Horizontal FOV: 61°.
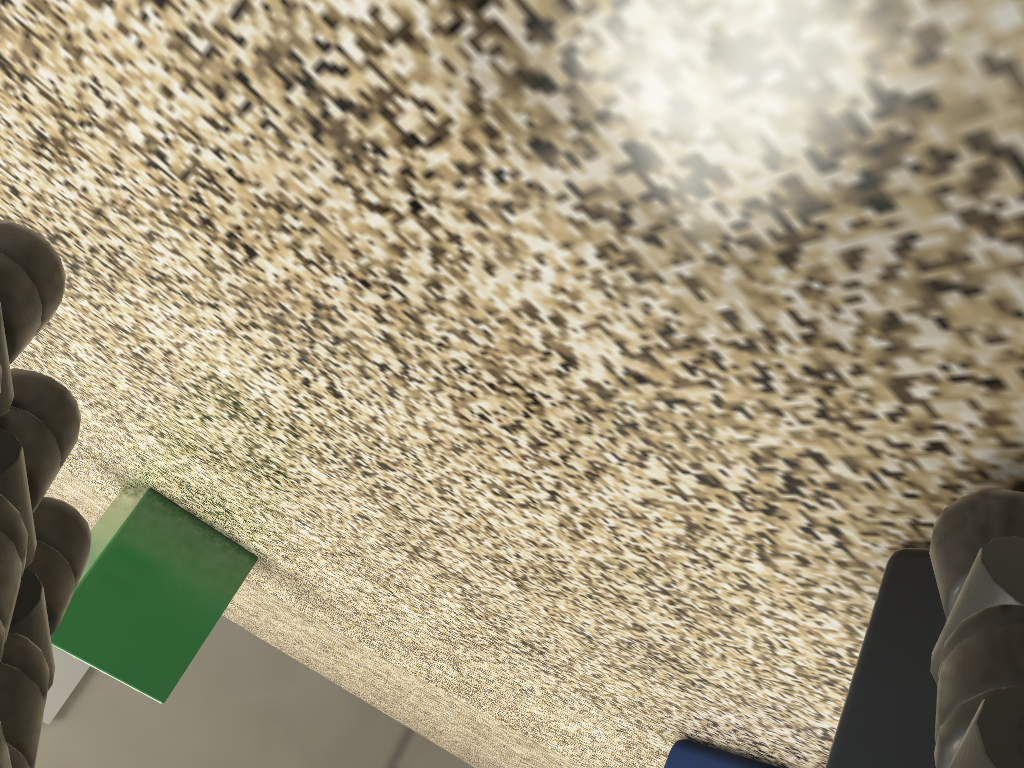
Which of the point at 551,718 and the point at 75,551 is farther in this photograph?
the point at 551,718

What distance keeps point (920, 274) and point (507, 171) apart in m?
0.06

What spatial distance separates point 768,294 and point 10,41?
0.503 ft

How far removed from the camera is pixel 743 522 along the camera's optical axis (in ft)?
0.65

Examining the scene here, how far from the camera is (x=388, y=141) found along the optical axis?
0.462 feet

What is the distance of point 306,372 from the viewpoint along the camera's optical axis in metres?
0.25

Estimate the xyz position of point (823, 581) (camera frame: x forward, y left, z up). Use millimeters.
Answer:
(203, -73, -46)

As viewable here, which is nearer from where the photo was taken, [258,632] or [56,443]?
[56,443]

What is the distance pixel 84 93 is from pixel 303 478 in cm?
20.7

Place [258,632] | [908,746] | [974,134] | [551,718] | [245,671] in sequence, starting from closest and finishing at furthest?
[974,134], [908,746], [551,718], [258,632], [245,671]

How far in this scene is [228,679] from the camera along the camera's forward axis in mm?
2593

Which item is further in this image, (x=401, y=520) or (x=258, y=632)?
(x=258, y=632)

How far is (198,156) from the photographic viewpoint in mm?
174

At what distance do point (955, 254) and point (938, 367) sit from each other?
0.02 metres

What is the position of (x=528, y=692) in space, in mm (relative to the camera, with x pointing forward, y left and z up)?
(548, -10, -194)

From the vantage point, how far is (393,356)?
0.693ft

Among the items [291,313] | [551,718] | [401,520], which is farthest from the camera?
[551,718]

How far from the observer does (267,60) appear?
138 millimetres

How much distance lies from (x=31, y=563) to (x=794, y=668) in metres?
0.22

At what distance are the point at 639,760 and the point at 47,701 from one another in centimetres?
221.6

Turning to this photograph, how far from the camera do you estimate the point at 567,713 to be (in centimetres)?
54.4

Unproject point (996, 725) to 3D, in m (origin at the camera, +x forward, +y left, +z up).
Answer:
(0.086, -0.048, -0.034)

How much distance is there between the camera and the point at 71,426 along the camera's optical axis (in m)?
0.13
